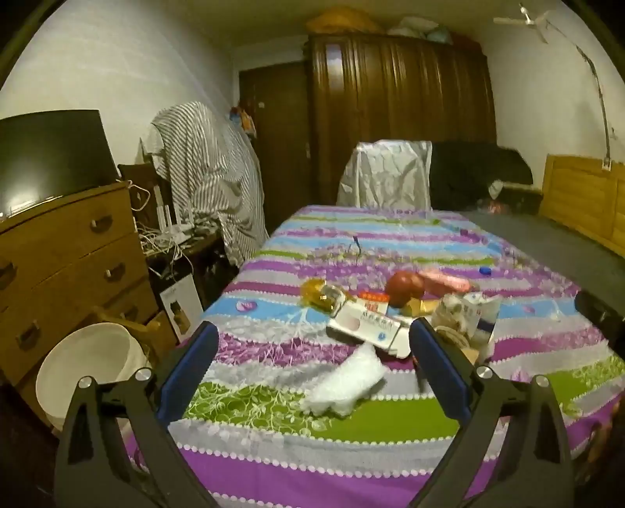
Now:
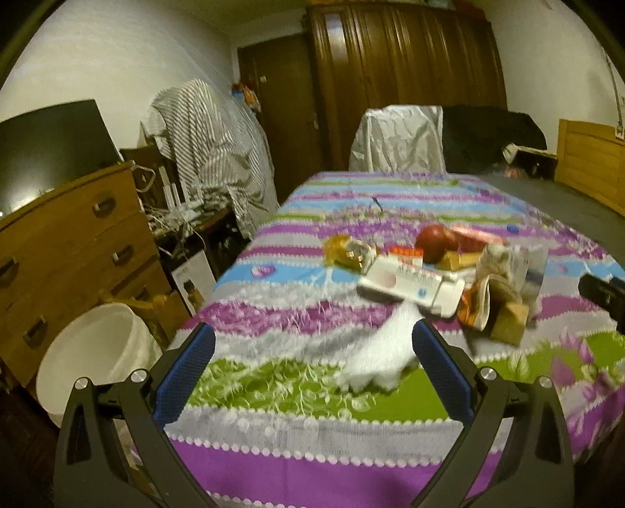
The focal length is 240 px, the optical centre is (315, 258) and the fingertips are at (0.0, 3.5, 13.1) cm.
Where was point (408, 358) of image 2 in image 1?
[362, 391]
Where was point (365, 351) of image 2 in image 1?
[326, 383]
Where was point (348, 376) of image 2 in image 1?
[310, 402]
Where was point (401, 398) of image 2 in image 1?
[352, 423]
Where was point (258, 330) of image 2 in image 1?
[239, 360]
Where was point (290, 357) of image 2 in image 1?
[264, 384]
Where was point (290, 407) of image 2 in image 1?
[262, 424]
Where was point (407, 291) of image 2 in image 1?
[368, 335]
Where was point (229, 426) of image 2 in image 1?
[212, 436]
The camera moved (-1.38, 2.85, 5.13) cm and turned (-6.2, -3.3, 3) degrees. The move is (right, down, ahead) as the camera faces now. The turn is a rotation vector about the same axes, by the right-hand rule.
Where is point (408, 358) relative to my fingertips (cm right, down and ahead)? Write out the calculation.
Same point in image 1: (362, 391)
Lens distortion: too large to triangulate
Depth by eye ≈ 19.7 cm
Right of the camera ≈ 8.7 cm
Down from the camera ≈ 9.3 cm
From the fingertips = (right, down, depth) - fingertips = (8.7, 9.3, 19.7) - (0.0, 3.5, 13.1) = (8.7, 5.8, 6.6) cm
Between the fingers? no
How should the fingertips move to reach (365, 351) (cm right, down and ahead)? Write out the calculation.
Same point in image 1: (326, 383)
Lens distortion: too large to triangulate
Depth by eye ≈ 21.0 cm
Right of the camera ≈ 4.7 cm
Down from the camera ≈ 8.8 cm
From the fingertips = (right, down, depth) - fingertips = (4.7, 8.8, 21.0) - (0.0, 3.5, 13.1) = (4.7, 5.3, 7.9) cm
Between the fingers? no
